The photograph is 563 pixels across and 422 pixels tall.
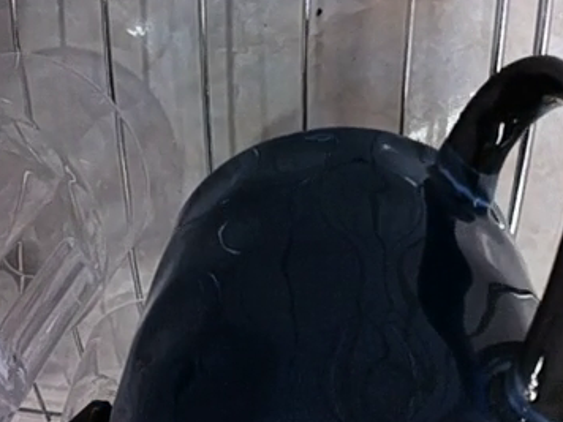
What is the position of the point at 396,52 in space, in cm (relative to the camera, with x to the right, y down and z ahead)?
(3.8, -5.3, 18.0)

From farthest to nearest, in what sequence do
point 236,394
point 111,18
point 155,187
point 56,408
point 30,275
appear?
point 56,408 → point 155,187 → point 111,18 → point 30,275 → point 236,394

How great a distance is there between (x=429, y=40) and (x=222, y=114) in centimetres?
7.6

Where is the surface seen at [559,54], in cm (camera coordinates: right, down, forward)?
(9.9, -5.5, 17.6)

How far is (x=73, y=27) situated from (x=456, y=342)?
0.165m

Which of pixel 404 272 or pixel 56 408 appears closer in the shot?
pixel 404 272

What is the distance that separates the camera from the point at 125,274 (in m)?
0.225

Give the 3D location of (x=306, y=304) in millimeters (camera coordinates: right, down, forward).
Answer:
(3, 13, 79)

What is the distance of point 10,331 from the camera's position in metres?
0.107

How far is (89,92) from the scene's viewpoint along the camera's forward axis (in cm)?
19.0

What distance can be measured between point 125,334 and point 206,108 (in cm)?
11.1

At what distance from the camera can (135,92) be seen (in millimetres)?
189

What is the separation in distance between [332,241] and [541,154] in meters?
0.142

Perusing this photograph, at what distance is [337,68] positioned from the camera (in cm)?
18.3

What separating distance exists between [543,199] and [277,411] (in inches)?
6.84

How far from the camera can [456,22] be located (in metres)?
0.174

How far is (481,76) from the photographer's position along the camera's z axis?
0.596ft

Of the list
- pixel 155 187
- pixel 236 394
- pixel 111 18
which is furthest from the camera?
pixel 155 187

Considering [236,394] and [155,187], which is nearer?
[236,394]

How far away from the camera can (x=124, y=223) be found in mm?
214

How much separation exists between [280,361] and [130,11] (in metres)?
0.144

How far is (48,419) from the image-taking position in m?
0.273

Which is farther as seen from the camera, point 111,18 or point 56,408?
point 56,408
